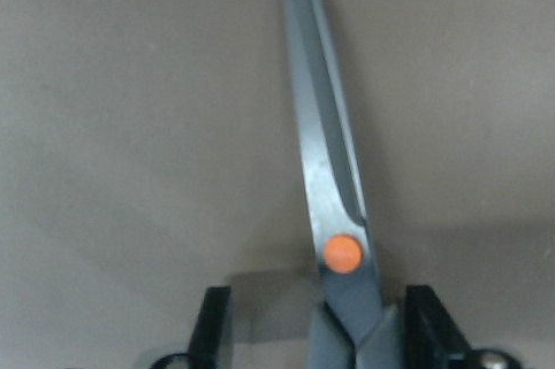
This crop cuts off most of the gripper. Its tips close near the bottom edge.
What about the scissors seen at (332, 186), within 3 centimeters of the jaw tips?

no

